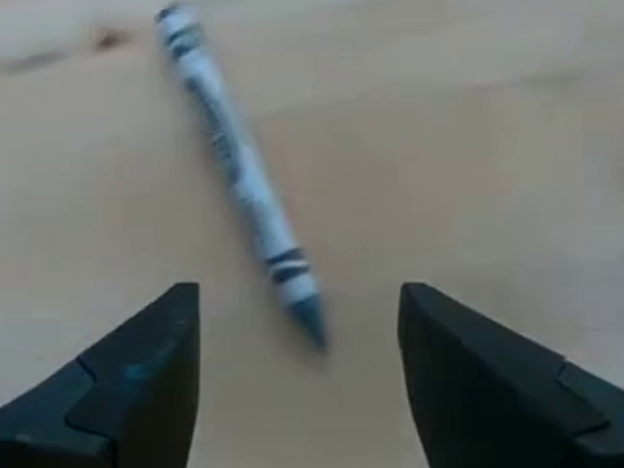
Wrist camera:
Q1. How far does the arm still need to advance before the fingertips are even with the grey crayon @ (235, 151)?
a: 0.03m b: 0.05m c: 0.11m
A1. b

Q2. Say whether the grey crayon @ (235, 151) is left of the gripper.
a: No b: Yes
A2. b

